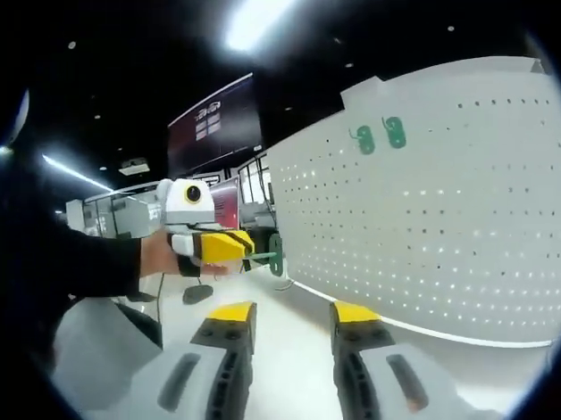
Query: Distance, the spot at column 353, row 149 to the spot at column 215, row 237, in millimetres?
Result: Around 237mm.
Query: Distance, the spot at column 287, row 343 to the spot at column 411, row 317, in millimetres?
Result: Around 217mm.
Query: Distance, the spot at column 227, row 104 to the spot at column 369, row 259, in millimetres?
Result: Around 752mm.
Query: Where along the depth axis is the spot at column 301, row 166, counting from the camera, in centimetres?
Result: It's roughly 38.5cm from the lens.
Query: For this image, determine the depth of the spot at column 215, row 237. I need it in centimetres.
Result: That's 16.2cm.
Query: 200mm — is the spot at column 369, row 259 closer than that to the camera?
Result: no
